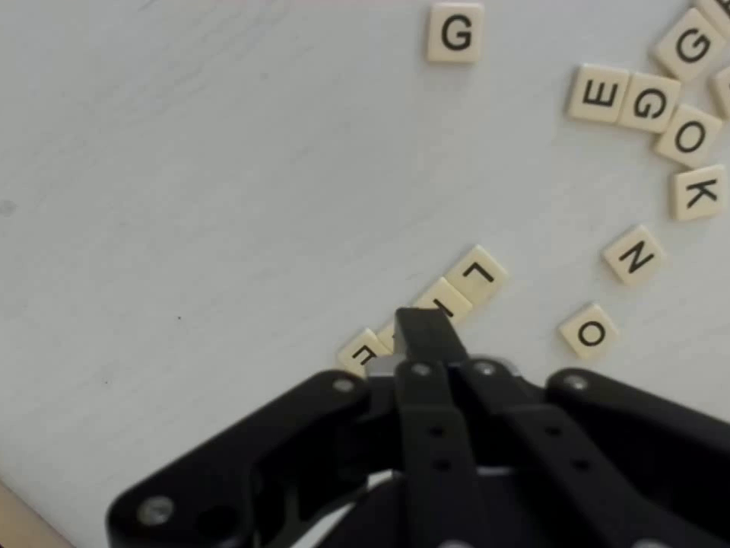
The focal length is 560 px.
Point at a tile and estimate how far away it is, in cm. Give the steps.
Pixel: (690, 44)
Endpoints: (670, 28), (708, 65)
Size in the image = √((708 - 670)² + (65 - 28)²) = 53 px
Actual size ≈ 2.0 cm
Depth = focal length · actual size / size in the image = 560 · 2.0 / 53 = 21.1 cm
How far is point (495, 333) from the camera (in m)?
0.236
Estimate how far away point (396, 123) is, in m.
0.208
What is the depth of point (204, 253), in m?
0.224
